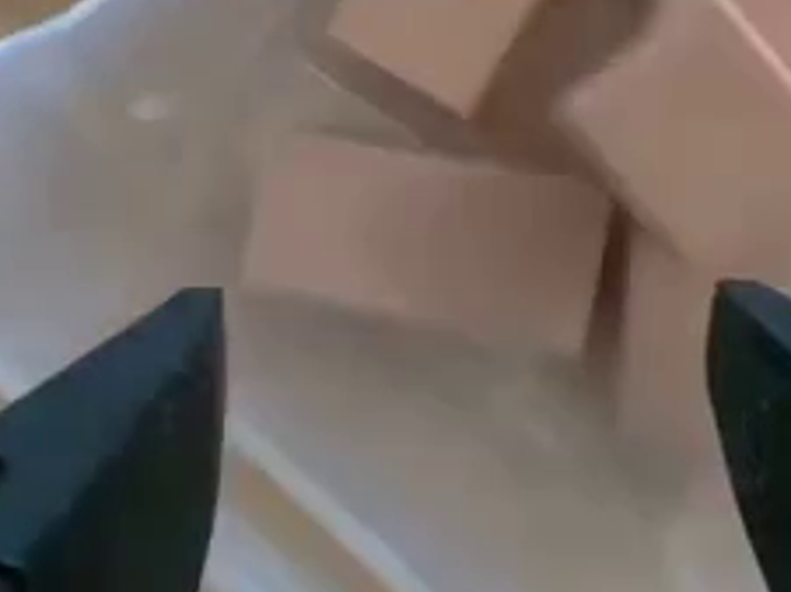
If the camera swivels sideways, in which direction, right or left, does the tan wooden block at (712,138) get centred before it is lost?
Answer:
right
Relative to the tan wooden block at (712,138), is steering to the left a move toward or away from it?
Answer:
away from
